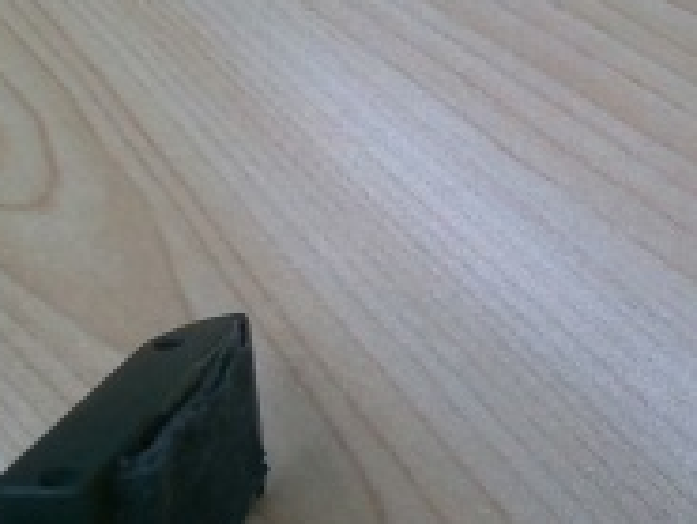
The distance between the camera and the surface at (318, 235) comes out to 4.8 in.
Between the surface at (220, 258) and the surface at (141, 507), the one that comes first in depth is the surface at (141, 507).
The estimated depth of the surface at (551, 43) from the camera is 5.4 in.
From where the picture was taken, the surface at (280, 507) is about 4.0 in away.
